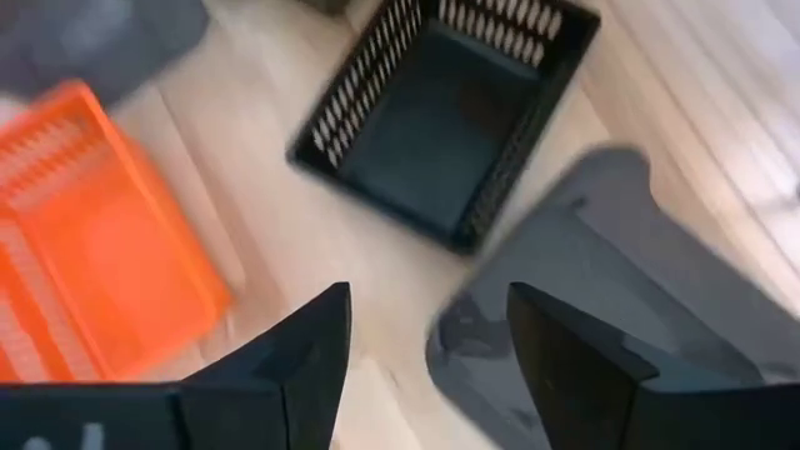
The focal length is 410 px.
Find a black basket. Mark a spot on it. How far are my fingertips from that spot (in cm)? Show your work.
Where the fingertips would meet: at (438, 298), depth ≈ 10.9 cm
Black basket: at (420, 133), depth ≈ 26.6 cm
Forward = object depth - fingertip depth = 26.6 - 10.9 = 15.7 cm
Right of the fingertips ≈ 0.3 cm
Down from the fingertips ≈ -8.1 cm
Straight-line distance = sqrt(forward^2 + right^2 + down^2) = sqrt(15.7^2 + 0.3^2 + (-8.1)^2) = 17.7 cm
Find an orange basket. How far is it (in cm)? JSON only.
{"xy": [115, 295], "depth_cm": 25.6}
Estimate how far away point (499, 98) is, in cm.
26.8
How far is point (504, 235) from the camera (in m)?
0.255
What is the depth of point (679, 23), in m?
0.273
